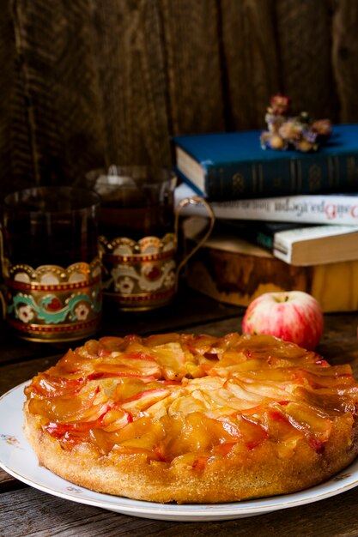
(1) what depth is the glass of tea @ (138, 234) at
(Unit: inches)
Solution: The camera is 38.1 in from the glass of tea @ (138, 234).
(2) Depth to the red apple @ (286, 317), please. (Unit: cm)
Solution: 90.9 cm, roughly.
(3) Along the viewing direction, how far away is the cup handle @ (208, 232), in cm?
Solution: Maybe 99.4 cm.
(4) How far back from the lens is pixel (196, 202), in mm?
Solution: Around 1022 mm.
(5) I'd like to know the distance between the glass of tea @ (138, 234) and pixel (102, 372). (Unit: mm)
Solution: Straight line: 202 mm.
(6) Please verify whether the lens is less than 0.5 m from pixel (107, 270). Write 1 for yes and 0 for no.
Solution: 0
